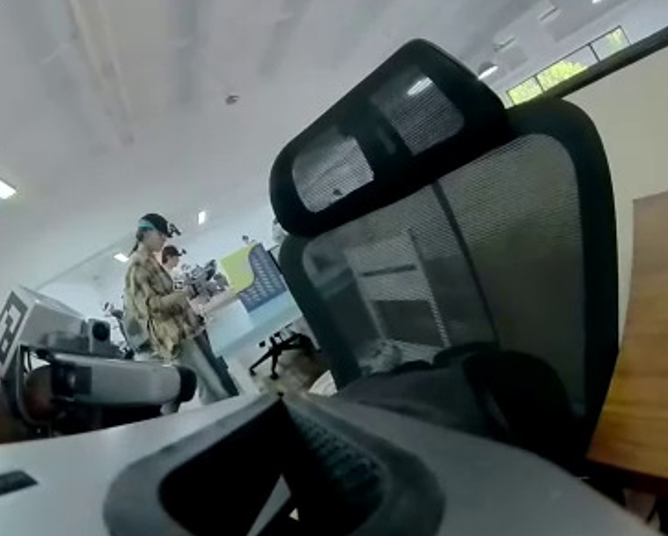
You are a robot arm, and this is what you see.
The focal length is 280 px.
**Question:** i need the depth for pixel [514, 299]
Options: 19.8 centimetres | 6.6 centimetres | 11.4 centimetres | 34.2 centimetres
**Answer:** 34.2 centimetres

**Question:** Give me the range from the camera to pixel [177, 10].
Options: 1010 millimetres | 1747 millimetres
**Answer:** 1747 millimetres

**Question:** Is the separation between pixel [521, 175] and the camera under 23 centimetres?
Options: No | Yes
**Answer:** No

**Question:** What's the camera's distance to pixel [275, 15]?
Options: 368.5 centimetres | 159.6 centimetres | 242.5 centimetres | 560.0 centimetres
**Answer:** 242.5 centimetres

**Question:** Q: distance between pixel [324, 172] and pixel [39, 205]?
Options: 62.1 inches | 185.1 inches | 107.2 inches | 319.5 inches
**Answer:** 185.1 inches

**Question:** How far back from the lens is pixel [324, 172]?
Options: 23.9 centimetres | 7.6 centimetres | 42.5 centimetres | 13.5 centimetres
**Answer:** 42.5 centimetres

